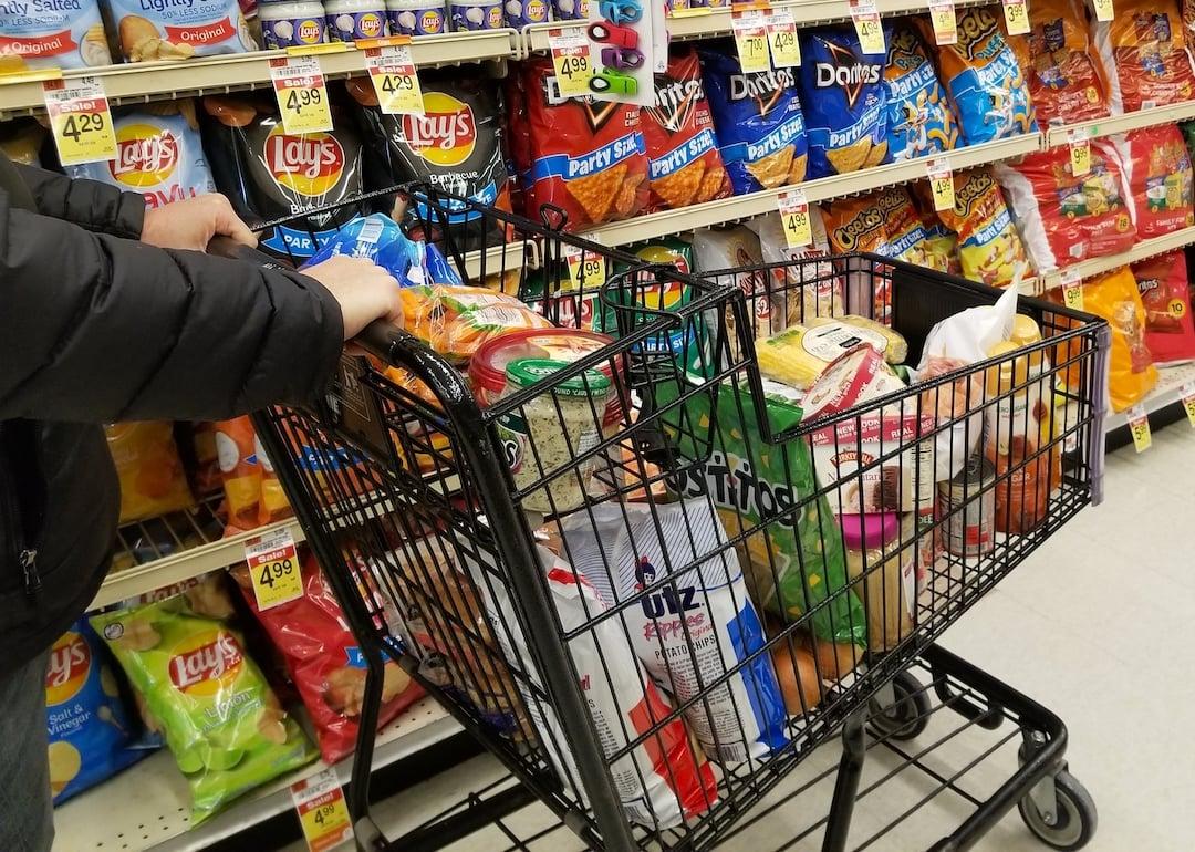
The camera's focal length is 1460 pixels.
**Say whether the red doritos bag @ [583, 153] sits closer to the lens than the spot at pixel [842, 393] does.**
No

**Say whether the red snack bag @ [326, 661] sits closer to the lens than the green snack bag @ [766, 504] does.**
No

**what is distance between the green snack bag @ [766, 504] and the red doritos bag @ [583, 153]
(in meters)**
About 0.940m

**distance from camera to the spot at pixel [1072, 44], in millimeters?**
About 3223mm

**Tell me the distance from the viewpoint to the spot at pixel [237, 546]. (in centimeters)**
About 229.0cm

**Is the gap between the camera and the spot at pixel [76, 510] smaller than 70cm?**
No

